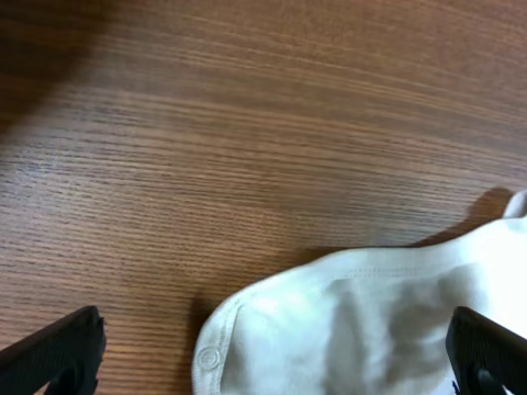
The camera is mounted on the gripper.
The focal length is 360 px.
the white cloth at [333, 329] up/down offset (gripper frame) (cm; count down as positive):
5.4
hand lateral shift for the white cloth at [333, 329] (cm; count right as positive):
2.6
